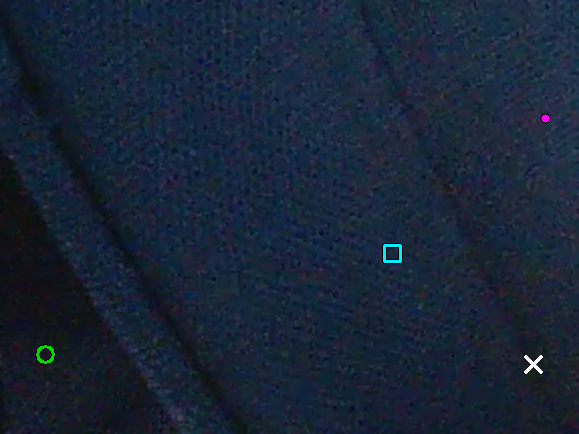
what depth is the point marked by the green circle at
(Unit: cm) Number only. 9.8
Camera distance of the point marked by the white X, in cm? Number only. 10.1
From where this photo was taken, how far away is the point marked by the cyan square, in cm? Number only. 9.2
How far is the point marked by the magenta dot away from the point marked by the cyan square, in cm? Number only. 2.4
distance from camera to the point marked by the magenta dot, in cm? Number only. 9.2
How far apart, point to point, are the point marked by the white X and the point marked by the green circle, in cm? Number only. 6.2
